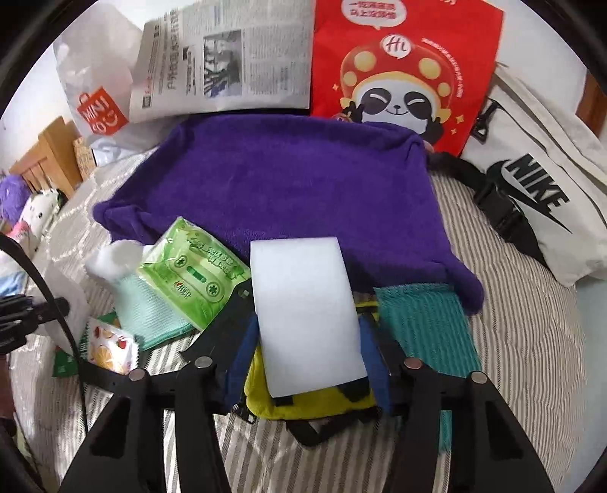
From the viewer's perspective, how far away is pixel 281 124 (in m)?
0.274

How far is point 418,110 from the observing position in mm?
231

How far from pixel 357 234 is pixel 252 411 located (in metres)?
0.160

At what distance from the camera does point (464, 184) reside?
0.267 meters

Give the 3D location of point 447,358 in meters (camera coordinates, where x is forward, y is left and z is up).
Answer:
(0.113, -0.083, -0.060)

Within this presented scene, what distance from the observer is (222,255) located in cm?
14.6

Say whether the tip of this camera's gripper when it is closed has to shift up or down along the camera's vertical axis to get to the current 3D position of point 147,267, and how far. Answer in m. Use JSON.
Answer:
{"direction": "up", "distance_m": 0.030}

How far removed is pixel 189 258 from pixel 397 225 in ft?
0.589

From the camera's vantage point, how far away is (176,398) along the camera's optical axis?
0.052 metres

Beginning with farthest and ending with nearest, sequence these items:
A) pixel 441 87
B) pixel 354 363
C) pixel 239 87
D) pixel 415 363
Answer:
pixel 239 87
pixel 441 87
pixel 354 363
pixel 415 363

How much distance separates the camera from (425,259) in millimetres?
153

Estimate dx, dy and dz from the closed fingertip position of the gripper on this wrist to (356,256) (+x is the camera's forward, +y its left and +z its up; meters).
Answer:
(0.024, -0.031, 0.038)

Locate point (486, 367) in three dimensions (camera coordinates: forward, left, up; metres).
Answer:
(0.136, -0.148, -0.091)

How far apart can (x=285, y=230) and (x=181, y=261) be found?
95 millimetres

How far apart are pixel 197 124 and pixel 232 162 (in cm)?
11.0

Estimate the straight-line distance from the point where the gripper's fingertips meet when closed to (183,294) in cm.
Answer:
8.2

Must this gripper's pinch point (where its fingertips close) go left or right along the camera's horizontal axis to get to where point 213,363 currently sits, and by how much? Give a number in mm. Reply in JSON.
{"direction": "left", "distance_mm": 34}

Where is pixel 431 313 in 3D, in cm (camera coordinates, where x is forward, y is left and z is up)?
(12.5, -7.4, -3.3)

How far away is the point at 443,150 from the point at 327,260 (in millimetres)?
283

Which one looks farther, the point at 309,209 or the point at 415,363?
the point at 309,209

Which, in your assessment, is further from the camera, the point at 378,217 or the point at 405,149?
the point at 405,149

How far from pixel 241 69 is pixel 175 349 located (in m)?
0.333

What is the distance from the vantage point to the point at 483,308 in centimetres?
16.6

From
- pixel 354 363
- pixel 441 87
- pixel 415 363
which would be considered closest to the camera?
pixel 415 363

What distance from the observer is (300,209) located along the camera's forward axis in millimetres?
216

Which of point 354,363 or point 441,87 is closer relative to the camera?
point 354,363

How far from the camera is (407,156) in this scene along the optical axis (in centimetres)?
24.9
